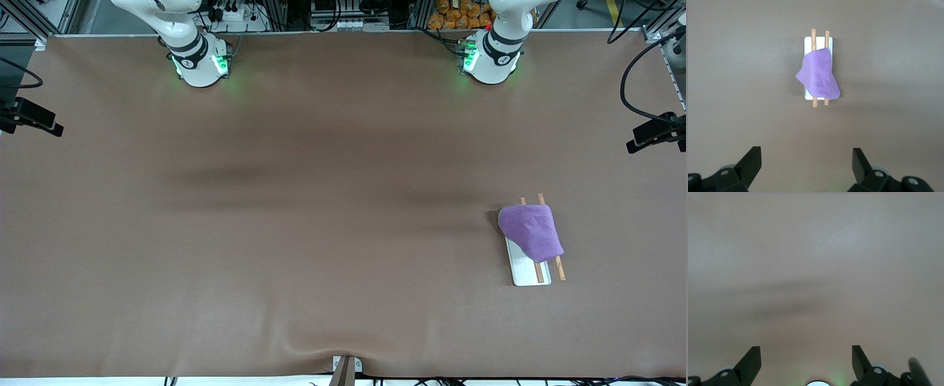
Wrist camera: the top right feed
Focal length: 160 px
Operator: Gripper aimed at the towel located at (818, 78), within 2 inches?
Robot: No.
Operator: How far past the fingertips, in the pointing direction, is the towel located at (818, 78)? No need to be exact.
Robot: 13 inches.
